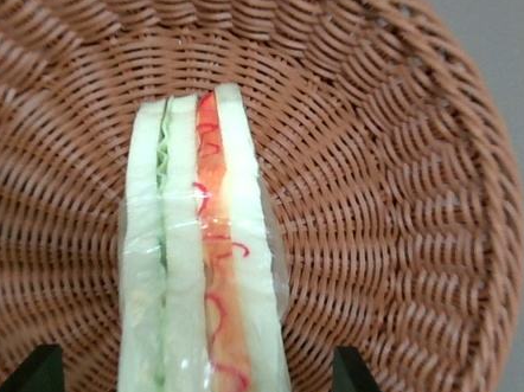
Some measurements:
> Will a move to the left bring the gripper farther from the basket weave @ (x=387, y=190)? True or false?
True.
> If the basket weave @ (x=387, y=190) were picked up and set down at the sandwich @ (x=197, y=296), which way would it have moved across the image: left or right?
Left.
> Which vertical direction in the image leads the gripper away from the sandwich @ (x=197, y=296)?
Down.
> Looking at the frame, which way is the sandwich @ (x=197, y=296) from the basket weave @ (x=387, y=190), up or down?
Down.
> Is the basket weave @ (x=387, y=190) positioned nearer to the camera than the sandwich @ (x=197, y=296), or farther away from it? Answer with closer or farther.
Farther.
